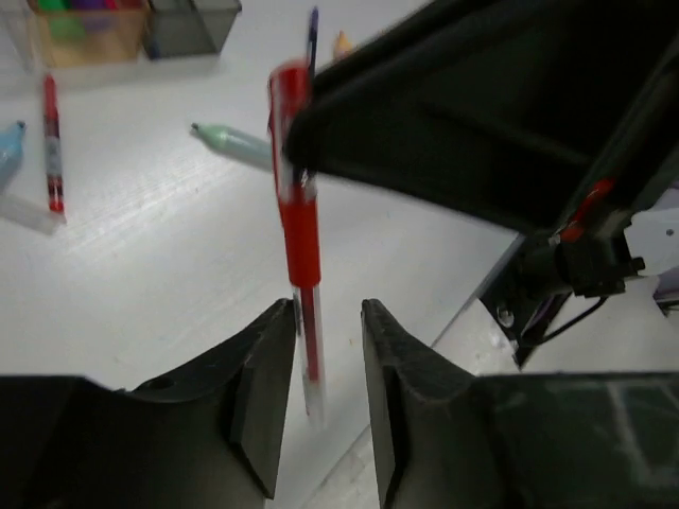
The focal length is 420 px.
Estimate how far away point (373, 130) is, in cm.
10.3
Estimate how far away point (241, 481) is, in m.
0.075
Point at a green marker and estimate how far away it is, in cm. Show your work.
Position in the image: (225, 140)
Edge pixels: (228, 156), (238, 131)
Size in the image = sqrt((238 - 228)**2 + (156 - 131)**2) = 27 px
Actual size ~ 2.6 cm
Depth = focal length * actual size / size in the image = 420 * 2.6 / 27 = 40.4 cm
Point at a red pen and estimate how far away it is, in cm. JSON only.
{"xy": [53, 143], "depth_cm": 31.3}
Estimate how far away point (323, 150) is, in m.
0.103
